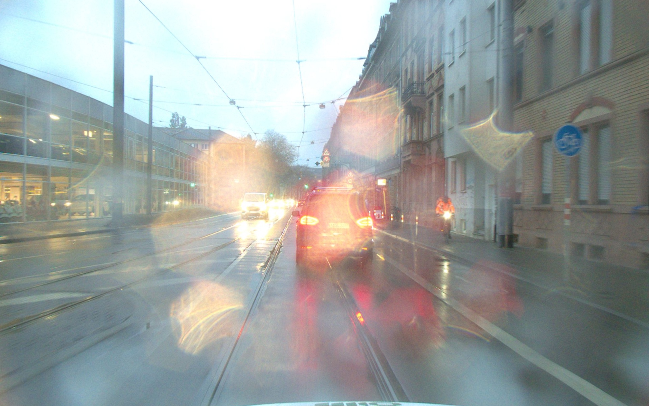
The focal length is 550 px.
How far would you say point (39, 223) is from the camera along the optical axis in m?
27.8

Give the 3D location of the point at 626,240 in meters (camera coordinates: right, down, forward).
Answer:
(6.82, 0.88, 12.57)

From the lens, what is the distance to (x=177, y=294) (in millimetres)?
8633

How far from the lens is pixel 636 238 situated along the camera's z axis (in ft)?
40.0

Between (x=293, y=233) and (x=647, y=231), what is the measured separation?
7653mm

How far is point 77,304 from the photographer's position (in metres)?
7.96

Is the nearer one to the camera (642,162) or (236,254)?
(642,162)

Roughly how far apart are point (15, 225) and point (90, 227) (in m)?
3.27

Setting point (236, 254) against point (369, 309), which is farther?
point (236, 254)

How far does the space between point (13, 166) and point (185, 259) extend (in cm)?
1855

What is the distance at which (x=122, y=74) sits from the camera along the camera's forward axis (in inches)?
1084

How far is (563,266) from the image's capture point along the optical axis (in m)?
10.0

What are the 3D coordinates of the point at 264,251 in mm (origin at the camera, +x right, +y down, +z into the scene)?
(-1412, 1050, 11708)

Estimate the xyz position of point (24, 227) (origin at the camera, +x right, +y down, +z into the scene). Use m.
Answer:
(-14.64, 1.29, 26.22)

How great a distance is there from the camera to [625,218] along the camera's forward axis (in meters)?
12.6

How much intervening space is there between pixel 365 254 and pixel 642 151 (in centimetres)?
645

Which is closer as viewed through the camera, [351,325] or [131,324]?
[131,324]

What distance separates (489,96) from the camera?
2202 centimetres

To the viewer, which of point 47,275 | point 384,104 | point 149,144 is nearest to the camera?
point 47,275

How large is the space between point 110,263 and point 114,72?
17.6m

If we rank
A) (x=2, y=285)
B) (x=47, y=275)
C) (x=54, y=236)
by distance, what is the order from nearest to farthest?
(x=2, y=285), (x=47, y=275), (x=54, y=236)

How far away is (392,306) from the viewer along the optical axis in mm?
11678

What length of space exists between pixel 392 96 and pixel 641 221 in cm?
3421
